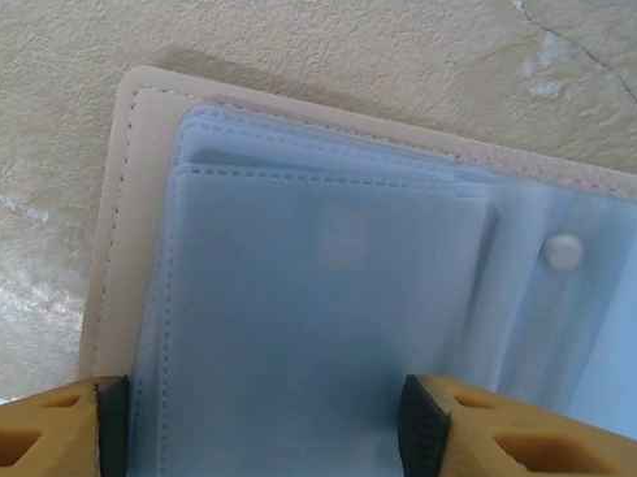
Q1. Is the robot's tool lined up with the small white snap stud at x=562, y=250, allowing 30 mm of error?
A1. No.

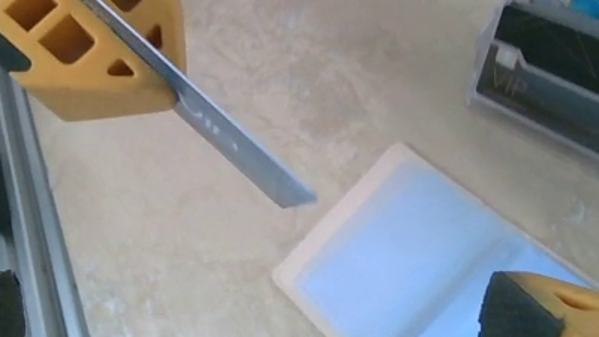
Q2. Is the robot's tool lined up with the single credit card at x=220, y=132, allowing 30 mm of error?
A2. Yes.

